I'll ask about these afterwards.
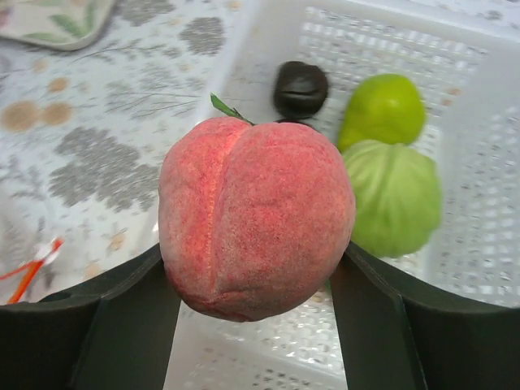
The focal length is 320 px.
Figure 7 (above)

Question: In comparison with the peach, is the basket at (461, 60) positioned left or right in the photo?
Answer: Right.

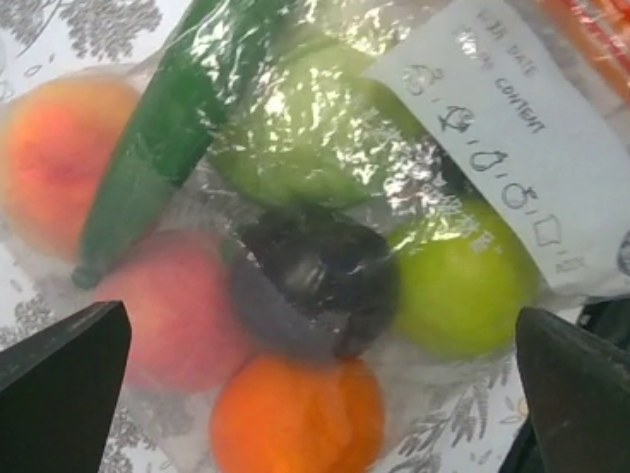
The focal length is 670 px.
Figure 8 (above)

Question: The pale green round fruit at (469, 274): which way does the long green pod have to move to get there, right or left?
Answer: Right.

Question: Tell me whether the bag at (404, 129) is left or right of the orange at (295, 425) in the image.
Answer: Right.

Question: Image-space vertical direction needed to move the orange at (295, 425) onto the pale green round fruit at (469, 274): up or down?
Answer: Up.

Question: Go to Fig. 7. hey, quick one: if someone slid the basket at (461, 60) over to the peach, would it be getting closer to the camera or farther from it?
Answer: Closer.

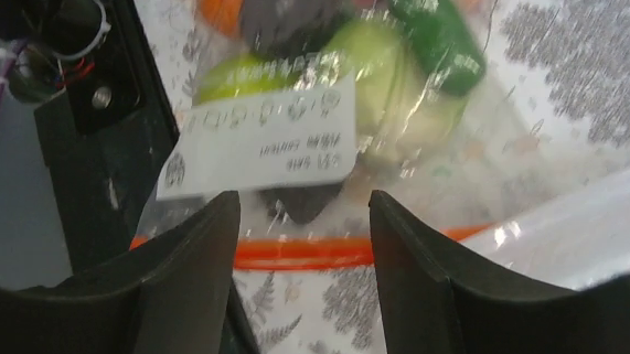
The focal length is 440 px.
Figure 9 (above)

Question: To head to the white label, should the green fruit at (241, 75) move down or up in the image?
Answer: Down.

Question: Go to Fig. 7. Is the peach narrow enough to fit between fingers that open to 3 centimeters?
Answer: No.

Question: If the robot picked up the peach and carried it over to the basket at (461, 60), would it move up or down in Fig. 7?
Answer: Up.

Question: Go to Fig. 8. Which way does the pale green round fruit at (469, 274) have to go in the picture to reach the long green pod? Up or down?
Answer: Up.

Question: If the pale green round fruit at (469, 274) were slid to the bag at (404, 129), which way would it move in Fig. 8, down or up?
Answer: Up.

